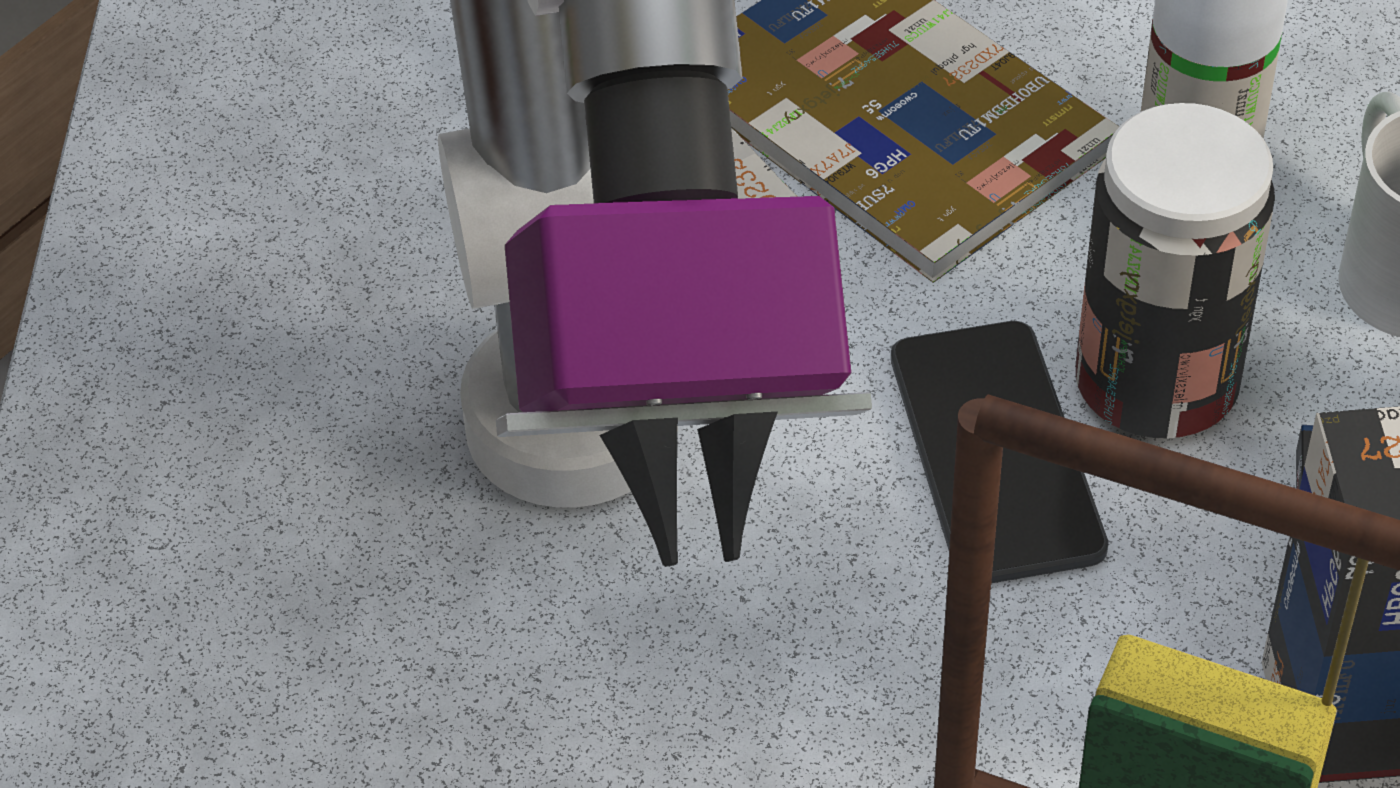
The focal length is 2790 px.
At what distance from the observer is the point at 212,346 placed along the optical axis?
4.405ft

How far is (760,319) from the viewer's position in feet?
2.941

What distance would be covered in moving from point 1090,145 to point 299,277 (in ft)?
1.305

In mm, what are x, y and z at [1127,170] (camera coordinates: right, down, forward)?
(183, -96, 1192)

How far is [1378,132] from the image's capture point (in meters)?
1.293

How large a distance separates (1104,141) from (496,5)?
414 mm

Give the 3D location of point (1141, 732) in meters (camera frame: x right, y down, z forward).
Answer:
(0.142, 0.109, 0.900)

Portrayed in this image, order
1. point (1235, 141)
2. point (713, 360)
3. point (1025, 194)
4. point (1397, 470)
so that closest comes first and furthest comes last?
point (713, 360), point (1397, 470), point (1235, 141), point (1025, 194)

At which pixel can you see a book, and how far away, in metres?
(908, 121), 1.406 metres

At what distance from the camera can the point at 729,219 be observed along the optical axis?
898mm

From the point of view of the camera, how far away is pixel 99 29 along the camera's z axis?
1.490 meters

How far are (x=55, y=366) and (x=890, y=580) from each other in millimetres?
416

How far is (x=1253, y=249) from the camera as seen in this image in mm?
1201

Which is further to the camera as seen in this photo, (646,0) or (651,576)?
(651,576)

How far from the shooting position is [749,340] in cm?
89.4

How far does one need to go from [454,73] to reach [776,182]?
20.9 cm

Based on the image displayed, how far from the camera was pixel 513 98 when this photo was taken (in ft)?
3.686

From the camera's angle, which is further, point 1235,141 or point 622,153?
point 1235,141

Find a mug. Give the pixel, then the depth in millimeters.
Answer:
[1376, 222], 1286 millimeters
